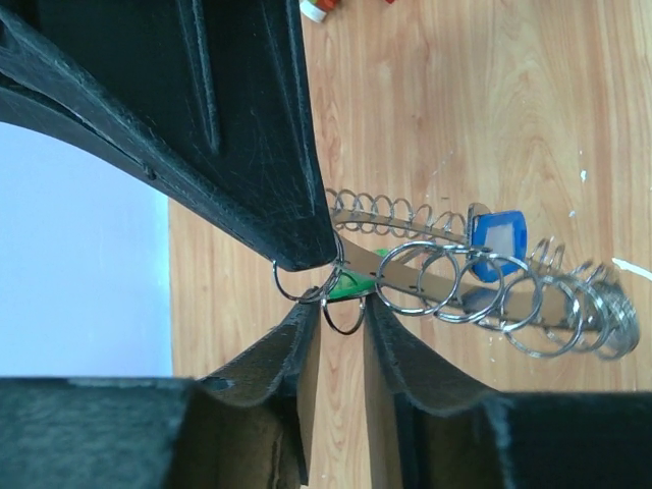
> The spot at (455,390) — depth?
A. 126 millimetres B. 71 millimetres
B
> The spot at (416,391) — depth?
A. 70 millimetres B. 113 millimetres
A
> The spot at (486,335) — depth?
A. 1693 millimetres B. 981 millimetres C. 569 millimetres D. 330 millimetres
D
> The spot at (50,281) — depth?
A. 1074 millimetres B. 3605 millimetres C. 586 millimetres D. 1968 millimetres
C
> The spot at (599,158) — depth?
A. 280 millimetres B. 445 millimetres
A
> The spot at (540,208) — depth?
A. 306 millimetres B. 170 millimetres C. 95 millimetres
A
